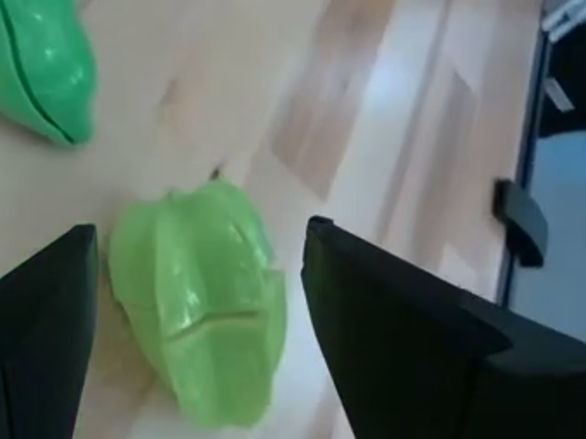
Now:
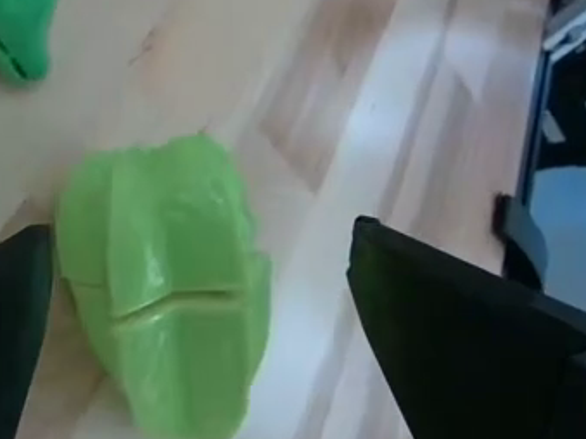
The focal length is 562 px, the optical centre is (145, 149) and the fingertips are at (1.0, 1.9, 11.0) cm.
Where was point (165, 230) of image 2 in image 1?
[198, 264]
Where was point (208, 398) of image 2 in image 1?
[239, 392]
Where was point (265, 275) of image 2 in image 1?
[280, 291]
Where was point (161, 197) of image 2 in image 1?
[194, 241]
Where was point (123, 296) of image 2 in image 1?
[169, 321]
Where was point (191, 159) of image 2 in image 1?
[214, 206]
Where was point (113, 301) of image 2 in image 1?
[161, 325]
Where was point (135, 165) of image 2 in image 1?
[172, 214]
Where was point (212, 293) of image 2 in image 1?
[237, 314]
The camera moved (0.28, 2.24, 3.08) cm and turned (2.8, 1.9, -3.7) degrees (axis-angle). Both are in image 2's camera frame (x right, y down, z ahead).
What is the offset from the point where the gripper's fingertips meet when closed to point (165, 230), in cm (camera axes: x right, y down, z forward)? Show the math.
In image 1: (198, 264)
Lens distortion: small
With the camera's turn undone = (198, 264) rotated by (-2.8, -1.9, 3.7) degrees = (171, 295)
Shift in y = 295 - 230 = 65 px
Pixels from centre = 295 - 149 = 146 px
Depth = (focal length * move down - pixels from centre * move ahead) / shift = (562 * 2.24 - 146 * 3.08) / 65 = (1258.88 - 449.68) / 65 = 809.2 / 65 = 12.4 cm
Right of the camera = (x - centre x) * depth / focal length = (165 - 145) * 12.4 / 562 = 0.4 cm
Down from the camera = (y - centre y) * depth / focal length = (230 - 149) * 12.4 / 562 = 1.8 cm
Offset = (right, down, depth) - fingertips = (0.4, 1.8, 12.4) - (1.0, 1.9, 11.0) = (-0.6, -0.1, 1.4) cm
Between the fingers? maybe
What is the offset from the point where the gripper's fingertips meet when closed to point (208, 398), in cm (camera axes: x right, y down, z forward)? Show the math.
In image 1: (239, 392)
Lens distortion: small
With the camera's turn undone = (239, 392) rotated by (-2.8, -1.9, 3.7) degrees = (205, 429)
Shift in y = 429 - 398 = 31 px
Pixels from centre = 429 - 149 = 280 px
Depth = (focal length * move down - pixels from centre * move ahead) / shift = (562 * 2.24 - 280 * 3.08) / 31 = (1258.88 - 862.4) / 31 = 396.48 / 31 = 12.8 cm
Right of the camera = (x - centre x) * depth / focal length = (208 - 145) * 12.8 / 562 = 1.4 cm
Down from the camera = (y - centre y) * depth / focal length = (398 - 149) * 12.8 / 562 = 5.7 cm
Offset = (right, down, depth) - fingertips = (1.4, 5.7, 12.8) - (1.0, 1.9, 11.0) = (0.4, 3.8, 1.8) cm
Between the fingers? no
